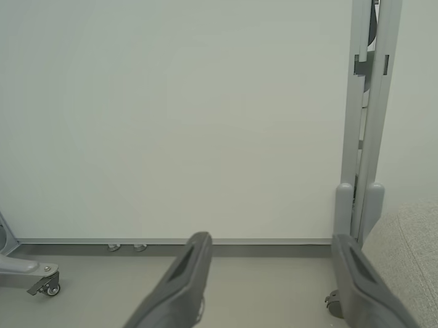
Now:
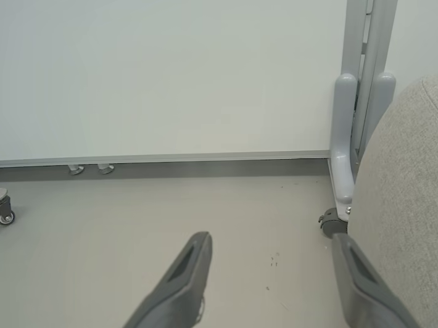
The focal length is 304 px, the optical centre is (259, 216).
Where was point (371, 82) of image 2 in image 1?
[364, 188]
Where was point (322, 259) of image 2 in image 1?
out of view
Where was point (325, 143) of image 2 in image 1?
[329, 233]
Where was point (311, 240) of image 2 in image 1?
[318, 318]
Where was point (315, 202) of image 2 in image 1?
[321, 284]
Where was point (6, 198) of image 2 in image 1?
[56, 273]
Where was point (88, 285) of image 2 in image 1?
out of view
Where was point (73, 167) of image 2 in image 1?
[111, 245]
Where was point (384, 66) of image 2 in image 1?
[375, 178]
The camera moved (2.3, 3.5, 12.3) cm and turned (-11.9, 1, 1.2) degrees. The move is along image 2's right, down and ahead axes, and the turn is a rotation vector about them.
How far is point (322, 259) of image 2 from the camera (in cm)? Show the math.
In image 1: out of view, so can't triangulate
Estimated depth ≈ 54.5 cm
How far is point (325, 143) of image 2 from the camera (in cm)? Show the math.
In image 1: (329, 233)
Lens distortion: small
Without the rotation = (329, 233) rotated by (11.9, -1, -1.2) degrees = (324, 168)
Shift in y = 168 - 143 = 25 px
Pixels from centre = 168 - 216 = -48 px
Depth = (focal length · move down - pixels from centre · move ahead) / shift = (304 · 3.5 - (-48) · 12.3) / 25 = (1064 - (-590.4)) / 25 = 1654.4 / 25 = 66.2 cm
